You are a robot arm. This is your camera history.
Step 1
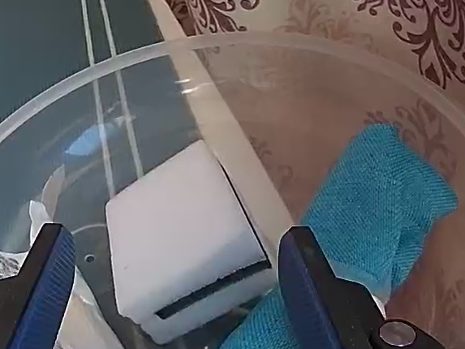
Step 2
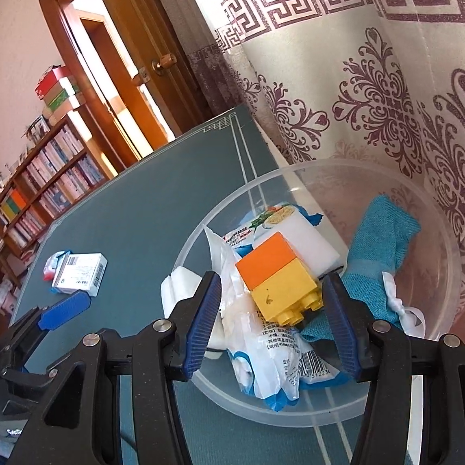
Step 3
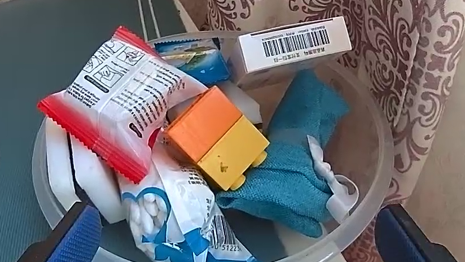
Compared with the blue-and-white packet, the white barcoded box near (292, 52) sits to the right in the photo.
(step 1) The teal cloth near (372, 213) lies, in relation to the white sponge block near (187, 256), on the right side of it in the image.
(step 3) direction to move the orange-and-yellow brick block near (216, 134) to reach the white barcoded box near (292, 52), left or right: right
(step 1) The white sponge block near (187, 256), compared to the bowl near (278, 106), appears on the left side in the image.
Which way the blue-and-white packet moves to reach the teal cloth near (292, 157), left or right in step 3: right.
